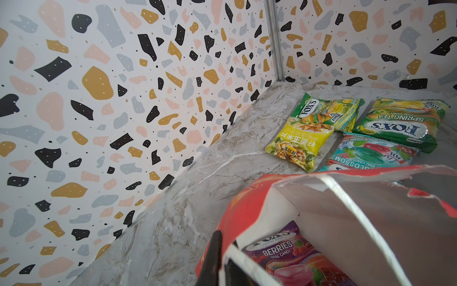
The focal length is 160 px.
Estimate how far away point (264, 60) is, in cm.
68.7
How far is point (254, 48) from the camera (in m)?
0.63
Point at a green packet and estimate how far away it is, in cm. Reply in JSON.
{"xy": [335, 112], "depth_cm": 43.4}
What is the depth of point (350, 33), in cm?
50.8
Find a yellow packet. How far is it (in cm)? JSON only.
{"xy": [302, 137], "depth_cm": 41.9}
